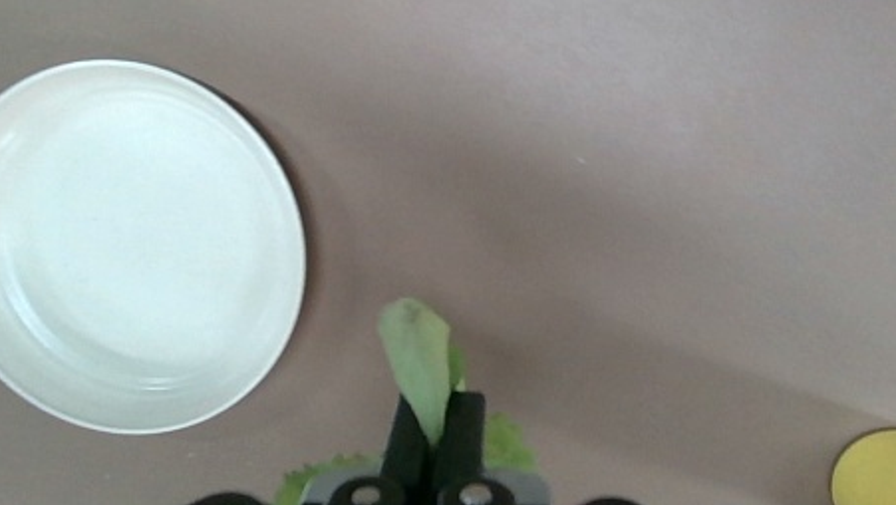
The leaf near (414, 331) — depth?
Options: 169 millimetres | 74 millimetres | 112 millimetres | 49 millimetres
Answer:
169 millimetres
